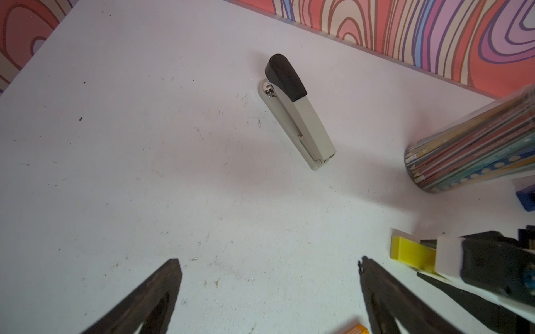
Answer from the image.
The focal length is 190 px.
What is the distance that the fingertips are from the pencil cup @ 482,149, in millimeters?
272mm from the fingertips.

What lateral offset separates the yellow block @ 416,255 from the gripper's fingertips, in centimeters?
Probably 18.9cm right.

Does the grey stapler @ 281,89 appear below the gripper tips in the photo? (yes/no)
No.

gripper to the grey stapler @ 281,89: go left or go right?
From what I can see, right.

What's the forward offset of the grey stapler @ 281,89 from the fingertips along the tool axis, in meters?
Looks like 0.193m.

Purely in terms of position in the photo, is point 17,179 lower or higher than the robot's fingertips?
In the photo, point 17,179 appears higher than the robot's fingertips.

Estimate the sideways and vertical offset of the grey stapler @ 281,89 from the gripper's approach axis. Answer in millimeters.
You'd move 16mm right and 60mm up.

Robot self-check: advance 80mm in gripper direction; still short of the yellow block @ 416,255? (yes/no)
Yes

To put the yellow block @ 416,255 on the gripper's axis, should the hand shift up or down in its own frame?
The gripper should go down.

